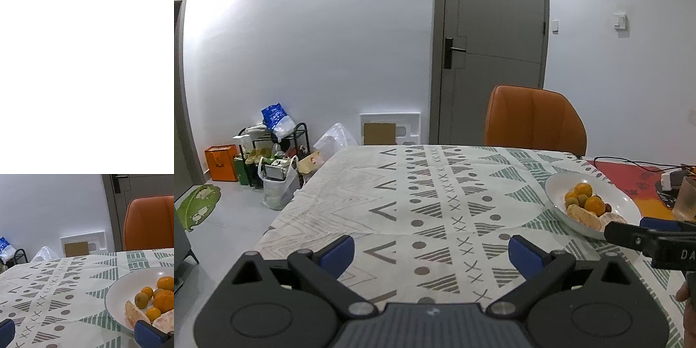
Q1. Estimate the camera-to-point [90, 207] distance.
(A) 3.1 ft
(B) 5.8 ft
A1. (B)

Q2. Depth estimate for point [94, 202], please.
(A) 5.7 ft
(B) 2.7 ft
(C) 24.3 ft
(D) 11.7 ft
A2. (A)

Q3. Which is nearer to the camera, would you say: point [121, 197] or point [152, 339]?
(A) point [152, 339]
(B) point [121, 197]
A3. (A)

